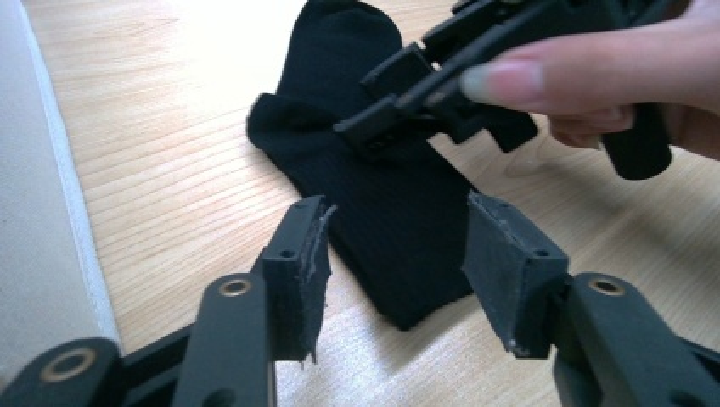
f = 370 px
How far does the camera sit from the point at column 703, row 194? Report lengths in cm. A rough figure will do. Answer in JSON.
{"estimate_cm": 20}

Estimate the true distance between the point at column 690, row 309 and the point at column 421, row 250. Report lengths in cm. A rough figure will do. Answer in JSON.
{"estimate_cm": 11}

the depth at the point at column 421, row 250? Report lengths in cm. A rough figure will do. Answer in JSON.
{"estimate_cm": 16}

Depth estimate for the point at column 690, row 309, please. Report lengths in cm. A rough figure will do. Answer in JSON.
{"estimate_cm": 15}

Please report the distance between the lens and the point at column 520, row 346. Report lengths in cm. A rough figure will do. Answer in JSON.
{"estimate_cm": 8}

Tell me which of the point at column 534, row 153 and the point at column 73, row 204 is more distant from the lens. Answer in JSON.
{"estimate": "point at column 534, row 153"}

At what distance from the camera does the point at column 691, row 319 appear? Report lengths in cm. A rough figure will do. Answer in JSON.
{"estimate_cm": 15}

